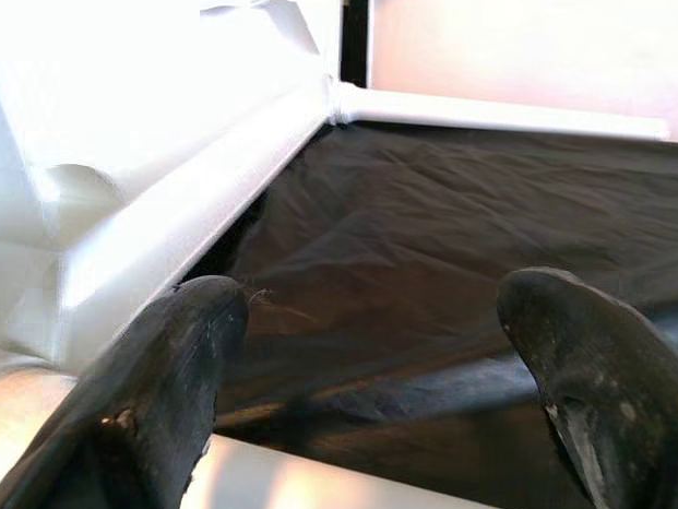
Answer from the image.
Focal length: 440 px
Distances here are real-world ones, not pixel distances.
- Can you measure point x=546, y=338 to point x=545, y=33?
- 53.8 centimeters.
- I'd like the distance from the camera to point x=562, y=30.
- 49.1 centimeters.
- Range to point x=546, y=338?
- 8.2 centimeters.
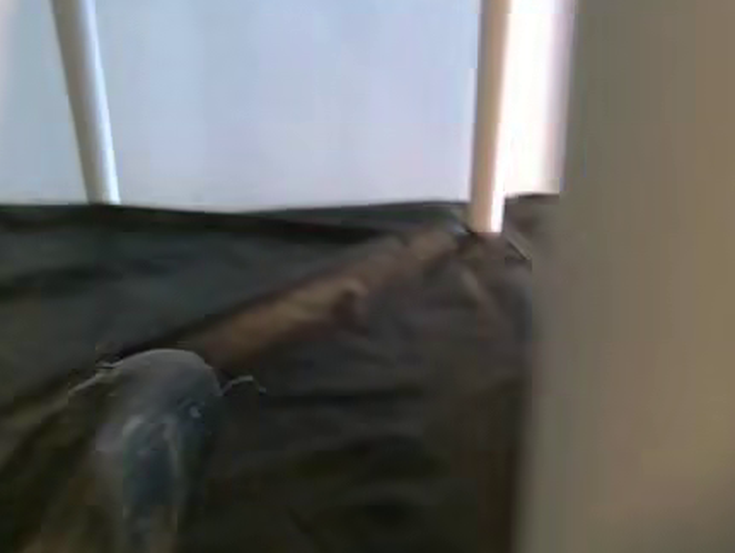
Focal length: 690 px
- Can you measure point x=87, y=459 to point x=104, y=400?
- 1.4 centimeters.
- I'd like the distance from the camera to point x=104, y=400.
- 7.8 centimeters.
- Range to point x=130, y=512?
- 6.7 centimeters.
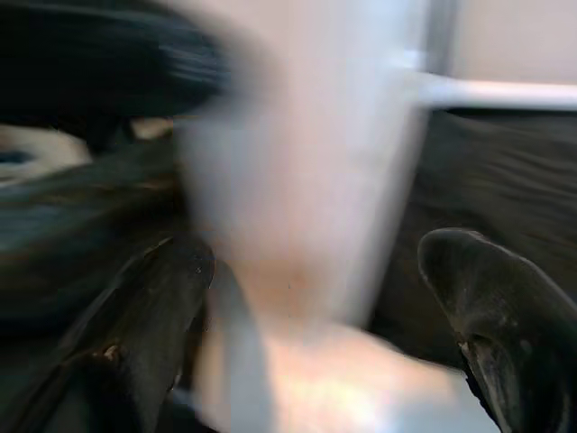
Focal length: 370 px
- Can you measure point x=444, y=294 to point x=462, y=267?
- 1.1 centimeters.
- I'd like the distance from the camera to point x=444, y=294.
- 9.1 centimeters.
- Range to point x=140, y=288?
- 6.8 centimeters.
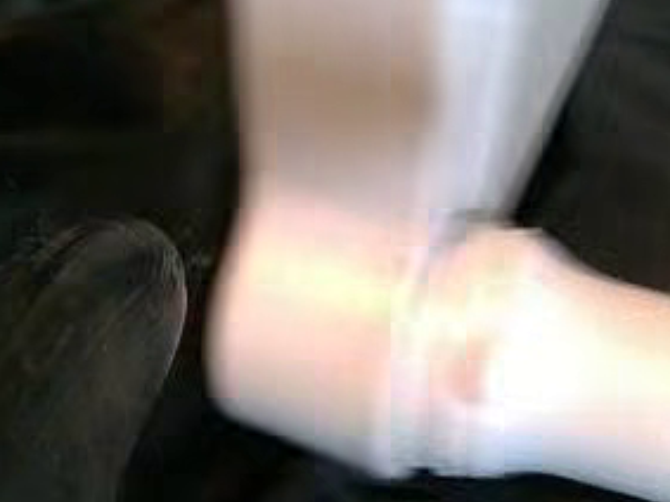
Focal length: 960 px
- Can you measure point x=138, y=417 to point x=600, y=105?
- 21.8 centimeters.
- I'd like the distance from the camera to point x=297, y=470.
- 18.5 centimeters.
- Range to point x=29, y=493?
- 7.0 centimeters.
